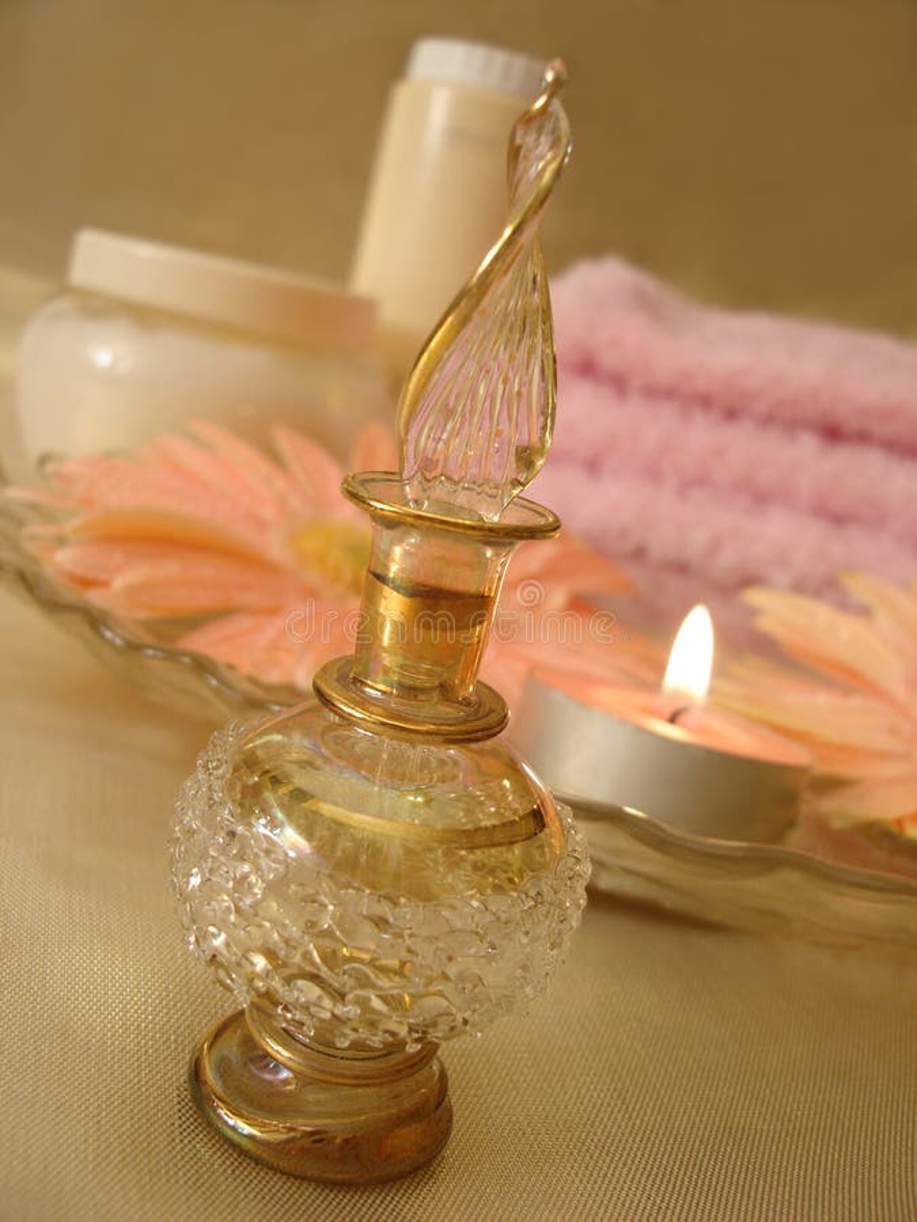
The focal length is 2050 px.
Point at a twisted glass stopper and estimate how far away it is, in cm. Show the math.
Location: (492, 349)
Opposite edges: (455, 512), (557, 60)
Size in the image = √((557 - 455)² + (512 - 60)²) = 463 px
Real size ≈ 4.7 cm
Distance from the camera = focal length × real size / size in the image = 2050 × 4.7 / 463 = 20.8 cm
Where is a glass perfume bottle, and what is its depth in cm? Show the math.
Location: (393, 774)
Opposite edges: (303, 1173), (556, 65)
Size in the image = √((556 - 303)² + (1173 - 65)²) = 1137 px
Real size ≈ 11.6 cm
Distance from the camera = focal length × real size / size in the image = 2050 × 11.6 / 1137 = 20.9 cm
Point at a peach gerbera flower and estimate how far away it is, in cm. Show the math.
Location: (277, 553)
Opposite edges: (16, 493), (625, 667)
Size in the image = √((625 - 16)² + (667 - 493)²) = 633 px
Real size ≈ 9.8 cm
Distance from the camera = focal length × real size / size in the image = 2050 × 9.8 / 633 = 31.7 cm
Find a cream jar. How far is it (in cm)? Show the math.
Location: (189, 352)
Opposite edges: (21, 352), (374, 355)
Size in the image = √((374 - 21)² + (355 - 352)²) = 353 px
Real size ≈ 6.6 cm
Distance from the camera = focal length × real size / size in the image = 2050 × 6.6 / 353 = 38.3 cm
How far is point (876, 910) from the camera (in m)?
0.245
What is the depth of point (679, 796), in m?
0.265
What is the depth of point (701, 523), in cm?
38.6
